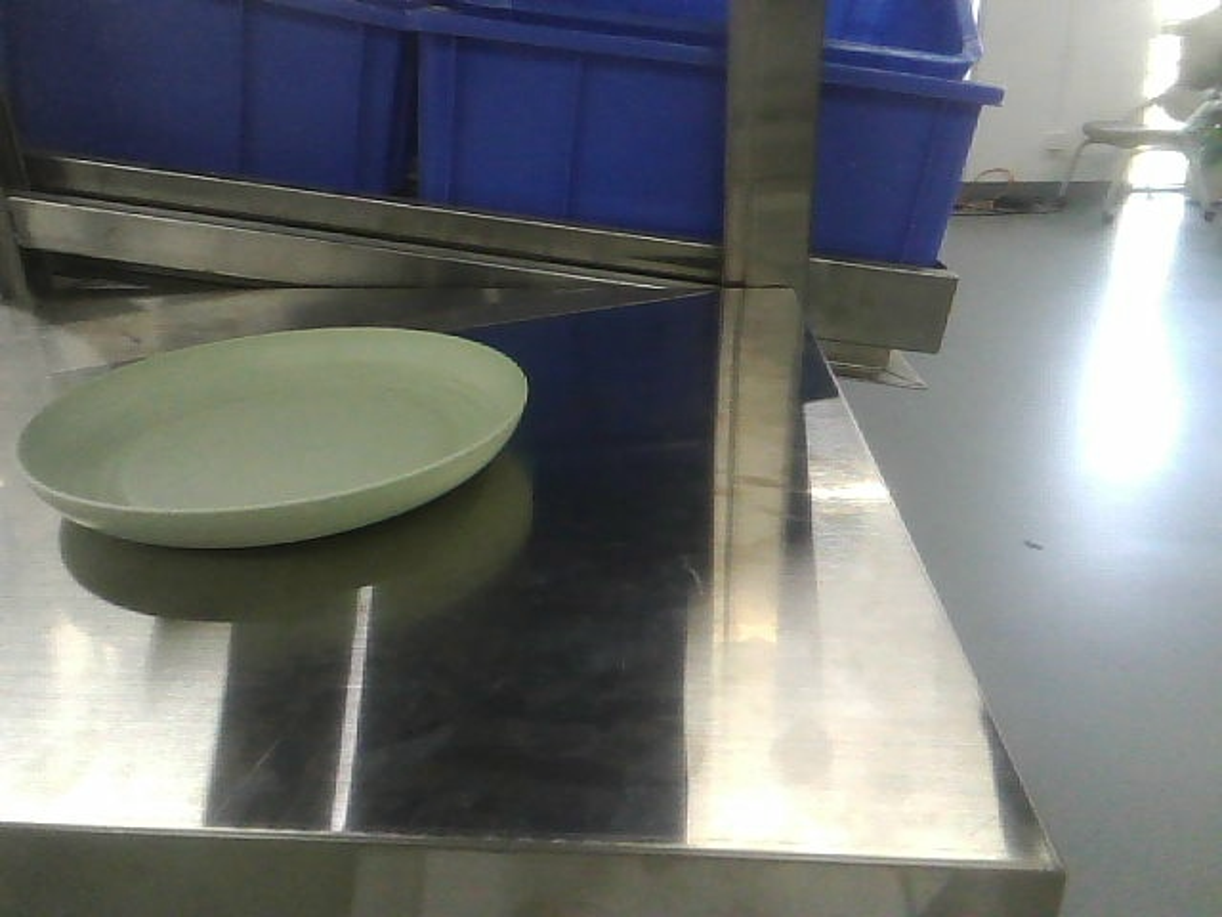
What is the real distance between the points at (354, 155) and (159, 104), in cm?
16.9
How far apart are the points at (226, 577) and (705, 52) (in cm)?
57.4
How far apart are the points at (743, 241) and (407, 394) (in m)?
0.33
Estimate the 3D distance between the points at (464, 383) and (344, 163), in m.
0.45
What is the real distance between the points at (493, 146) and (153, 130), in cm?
31.3
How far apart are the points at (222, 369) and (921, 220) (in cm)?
57.1
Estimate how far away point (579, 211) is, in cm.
80.2
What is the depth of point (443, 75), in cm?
76.6
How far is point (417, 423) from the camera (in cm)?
48.0
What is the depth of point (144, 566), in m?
0.38
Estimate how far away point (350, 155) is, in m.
0.86
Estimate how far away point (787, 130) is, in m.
0.69
